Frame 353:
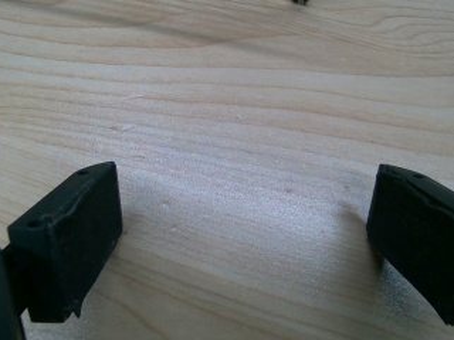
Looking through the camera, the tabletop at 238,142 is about 0.116 m away.
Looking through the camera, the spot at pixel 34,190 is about 0.104 m away.
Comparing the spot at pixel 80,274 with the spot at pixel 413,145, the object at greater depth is the spot at pixel 413,145.
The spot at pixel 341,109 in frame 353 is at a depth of 0.125 m.
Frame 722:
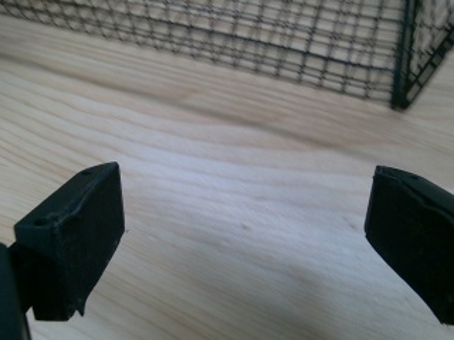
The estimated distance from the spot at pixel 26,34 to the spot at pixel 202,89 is 0.138 m.
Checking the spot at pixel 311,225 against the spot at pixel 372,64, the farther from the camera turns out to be the spot at pixel 372,64.
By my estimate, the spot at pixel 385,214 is 0.085 m from the camera.
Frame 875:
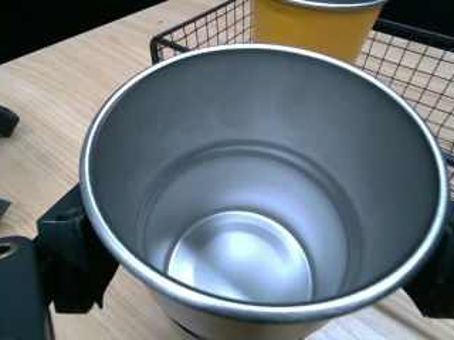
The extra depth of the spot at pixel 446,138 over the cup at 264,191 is 0.146 m.
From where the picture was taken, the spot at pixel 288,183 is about 0.114 m away.
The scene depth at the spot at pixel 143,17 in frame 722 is 0.215 m.
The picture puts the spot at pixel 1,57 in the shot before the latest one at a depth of 0.199 m.
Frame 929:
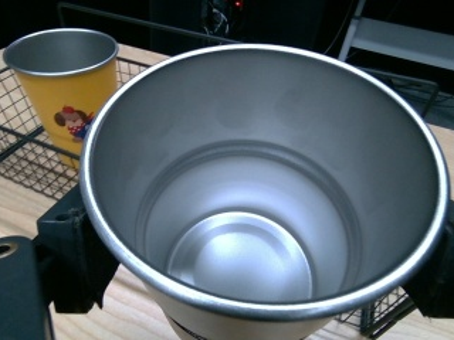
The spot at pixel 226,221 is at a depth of 0.125 m.
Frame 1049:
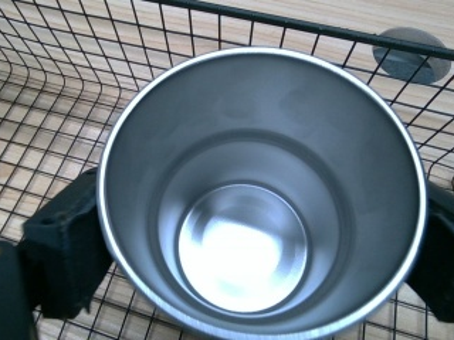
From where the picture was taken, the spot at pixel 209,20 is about 0.219 m away.
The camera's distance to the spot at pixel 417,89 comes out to 0.195 m.
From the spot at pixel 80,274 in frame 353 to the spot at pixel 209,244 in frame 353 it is 0.041 m.
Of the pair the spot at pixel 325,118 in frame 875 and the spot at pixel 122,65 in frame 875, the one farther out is the spot at pixel 122,65 in frame 875.
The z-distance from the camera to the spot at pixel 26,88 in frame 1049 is 0.194 m.
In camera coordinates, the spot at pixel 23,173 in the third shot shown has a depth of 0.226 m.
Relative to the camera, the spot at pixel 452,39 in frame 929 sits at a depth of 1.386 m.
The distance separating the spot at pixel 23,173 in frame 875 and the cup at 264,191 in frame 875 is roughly 0.198 m.
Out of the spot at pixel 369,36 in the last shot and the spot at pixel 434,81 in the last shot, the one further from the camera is the spot at pixel 434,81 in the last shot.
